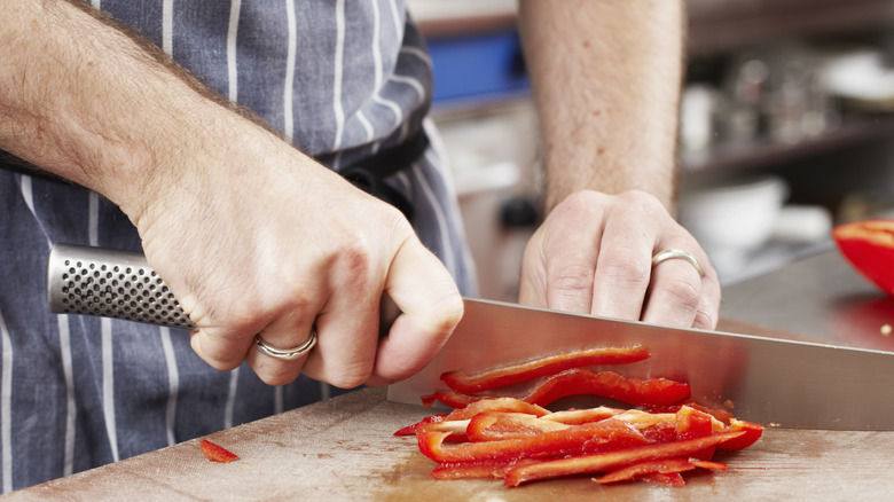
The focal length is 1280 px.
Please tell me how long the red pepper slice at x=588, y=386 is. Answer in a sentence. -> That's around 0.111 meters.
Width of the red pepper slice at x=588, y=386 please. Tell me briefly. -> The red pepper slice at x=588, y=386: about 0.011 meters.
What's the biggest dimension of the silver ring on finger at x=289, y=351? Tell me briefly. -> Around 0.022 meters long.
